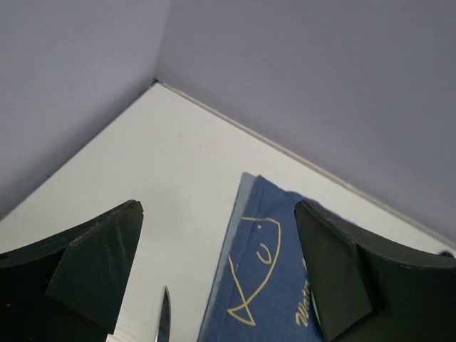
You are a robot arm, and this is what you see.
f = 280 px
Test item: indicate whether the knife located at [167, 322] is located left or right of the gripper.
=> left
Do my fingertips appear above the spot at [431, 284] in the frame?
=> yes
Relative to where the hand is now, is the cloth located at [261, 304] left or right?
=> right
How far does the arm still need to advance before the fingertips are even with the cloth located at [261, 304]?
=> 0.039 meters
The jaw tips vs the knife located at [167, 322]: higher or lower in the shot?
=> higher
